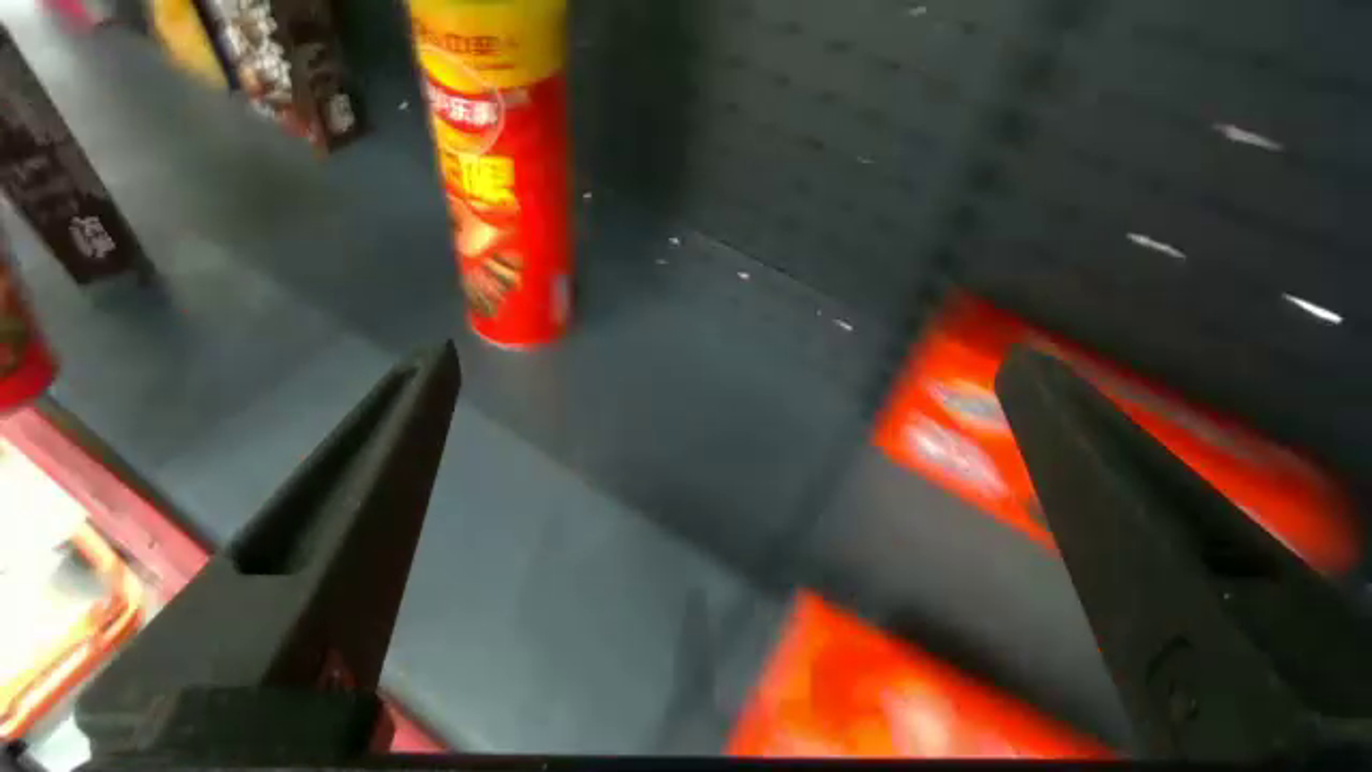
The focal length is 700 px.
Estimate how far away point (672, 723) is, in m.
0.323
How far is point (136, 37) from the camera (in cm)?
61.0
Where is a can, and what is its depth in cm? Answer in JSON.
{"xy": [487, 41], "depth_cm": 30.1}
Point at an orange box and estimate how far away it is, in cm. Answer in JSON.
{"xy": [946, 436], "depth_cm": 40.4}
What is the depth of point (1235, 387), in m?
0.353
